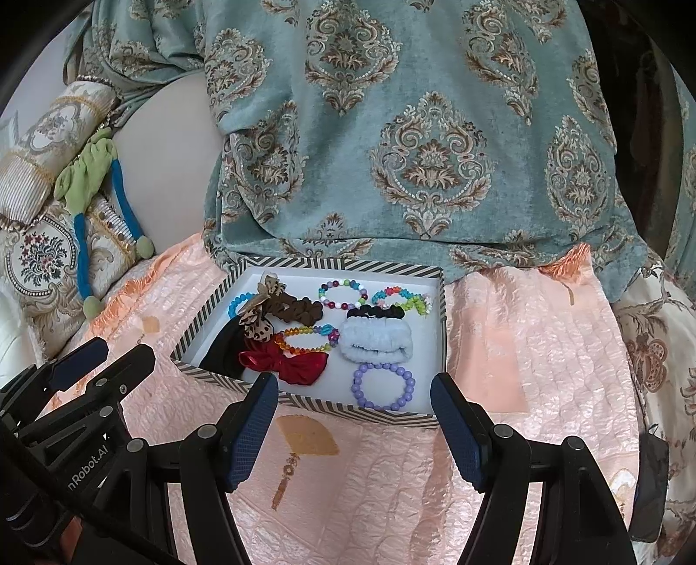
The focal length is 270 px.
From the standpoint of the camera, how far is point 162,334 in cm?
37.8

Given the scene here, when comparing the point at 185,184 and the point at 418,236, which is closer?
the point at 418,236

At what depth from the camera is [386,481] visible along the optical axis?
0.665 ft

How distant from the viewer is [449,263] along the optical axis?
16.38 inches

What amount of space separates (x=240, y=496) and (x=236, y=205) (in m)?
0.49

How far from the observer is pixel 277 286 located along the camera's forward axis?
1.297 ft

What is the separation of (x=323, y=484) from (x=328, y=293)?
0.878ft

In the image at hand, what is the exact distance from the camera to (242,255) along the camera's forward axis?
1.632 feet

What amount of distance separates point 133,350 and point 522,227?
523mm

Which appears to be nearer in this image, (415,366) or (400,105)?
(415,366)

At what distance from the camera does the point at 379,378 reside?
0.29 m

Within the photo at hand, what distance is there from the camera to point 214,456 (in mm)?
63

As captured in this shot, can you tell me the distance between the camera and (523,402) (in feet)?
0.78

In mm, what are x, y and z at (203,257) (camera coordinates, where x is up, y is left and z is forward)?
(116, 330, 530)

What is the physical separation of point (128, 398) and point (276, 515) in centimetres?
25.2

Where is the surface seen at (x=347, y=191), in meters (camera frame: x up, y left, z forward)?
(0.208, 0.006, 0.444)

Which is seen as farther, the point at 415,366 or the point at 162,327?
the point at 162,327

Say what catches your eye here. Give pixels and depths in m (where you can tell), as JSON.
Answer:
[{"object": "striped-rim tray", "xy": [305, 402], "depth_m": 0.248}, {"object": "white fluffy scrunchie", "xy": [376, 343], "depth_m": 0.285}, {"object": "purple bead bracelet", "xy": [384, 387]}, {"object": "red bow", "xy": [287, 364], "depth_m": 0.290}]
